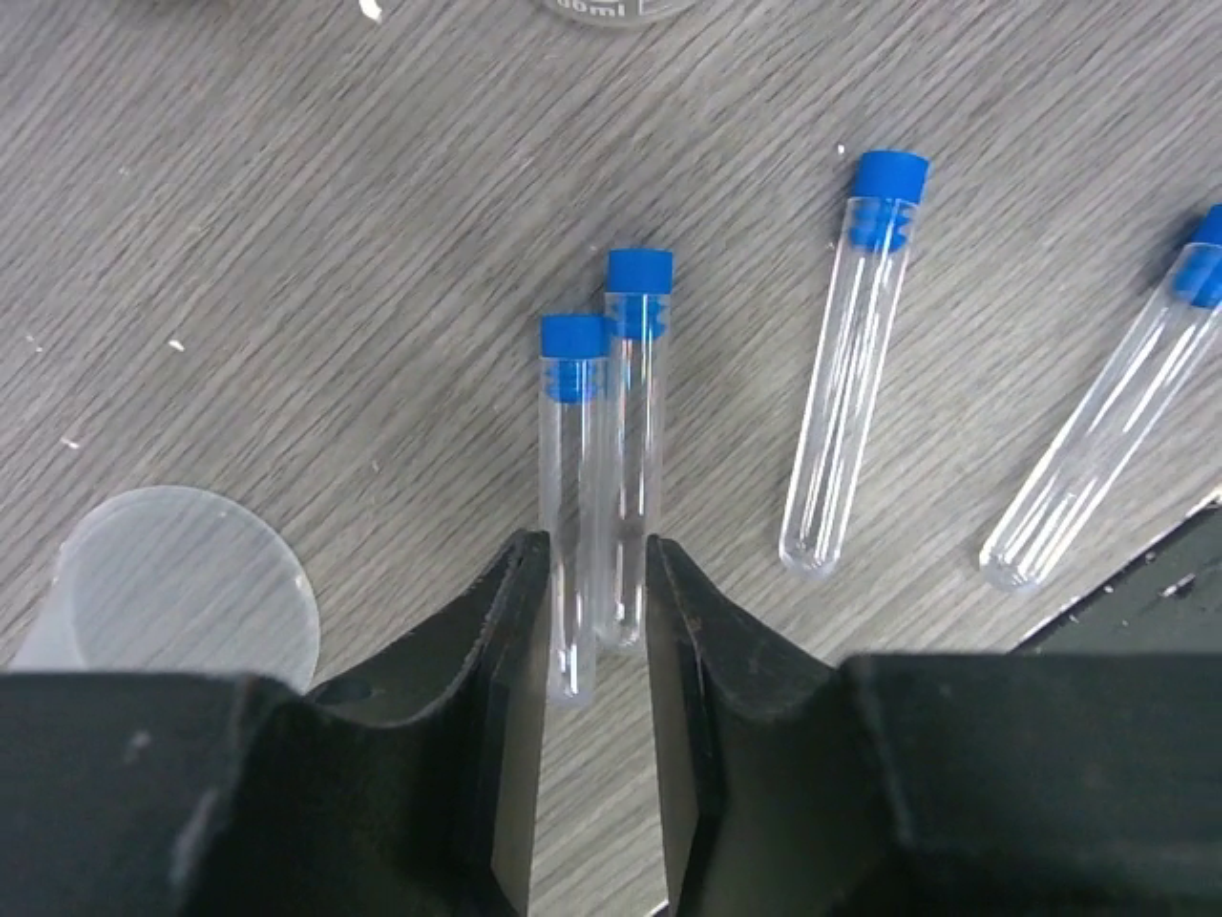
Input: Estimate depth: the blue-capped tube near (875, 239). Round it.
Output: 14 cm
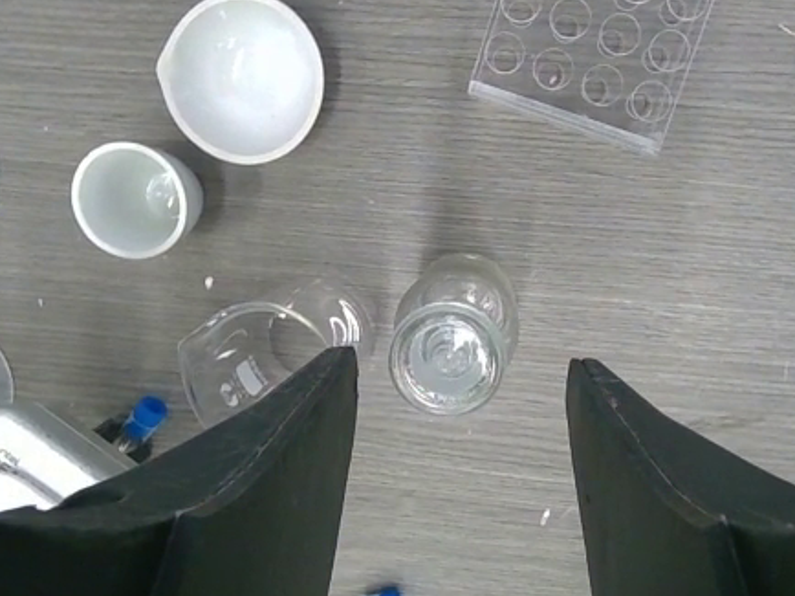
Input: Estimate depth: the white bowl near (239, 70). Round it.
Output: 28 cm
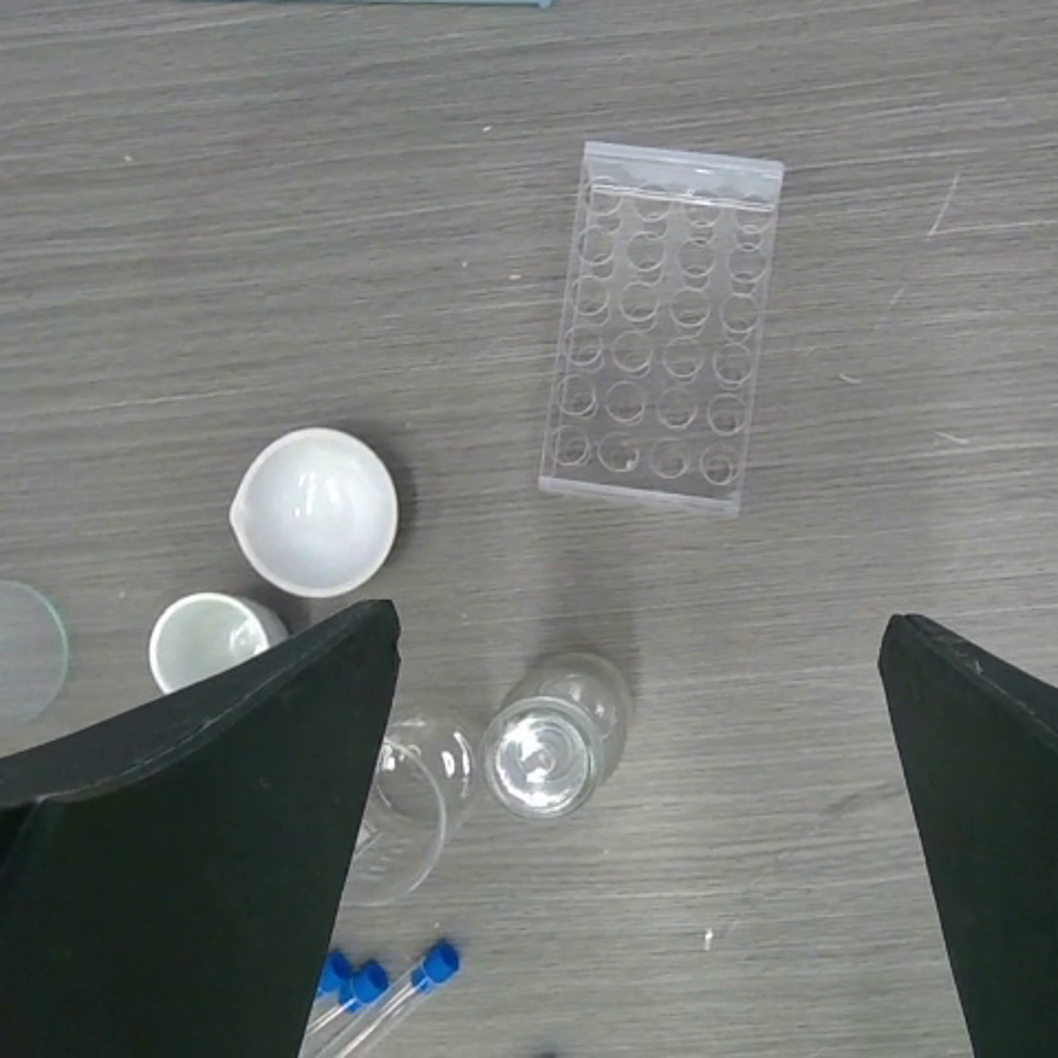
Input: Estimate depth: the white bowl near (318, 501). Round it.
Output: 34 cm
